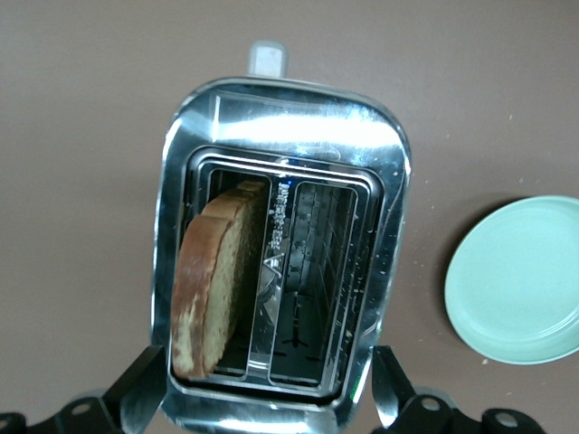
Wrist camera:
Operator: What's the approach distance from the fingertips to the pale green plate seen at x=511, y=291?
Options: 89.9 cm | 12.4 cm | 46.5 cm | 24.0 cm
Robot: 24.0 cm
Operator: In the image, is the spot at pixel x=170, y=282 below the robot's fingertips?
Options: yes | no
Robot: no
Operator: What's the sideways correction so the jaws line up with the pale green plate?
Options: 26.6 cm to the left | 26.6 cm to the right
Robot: 26.6 cm to the right
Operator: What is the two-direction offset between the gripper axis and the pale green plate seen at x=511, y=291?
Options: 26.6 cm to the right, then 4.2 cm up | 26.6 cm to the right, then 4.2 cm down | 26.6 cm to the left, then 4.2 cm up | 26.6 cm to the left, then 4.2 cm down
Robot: 26.6 cm to the right, then 4.2 cm down
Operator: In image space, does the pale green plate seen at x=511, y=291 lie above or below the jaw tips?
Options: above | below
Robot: above
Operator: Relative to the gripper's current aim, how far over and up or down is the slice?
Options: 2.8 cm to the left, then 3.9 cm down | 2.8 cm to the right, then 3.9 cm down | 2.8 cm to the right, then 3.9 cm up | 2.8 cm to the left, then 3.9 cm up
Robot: 2.8 cm to the left, then 3.9 cm up
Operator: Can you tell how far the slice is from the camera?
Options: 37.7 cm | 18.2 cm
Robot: 18.2 cm
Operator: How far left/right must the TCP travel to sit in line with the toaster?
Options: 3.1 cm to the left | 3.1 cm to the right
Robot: 3.1 cm to the right
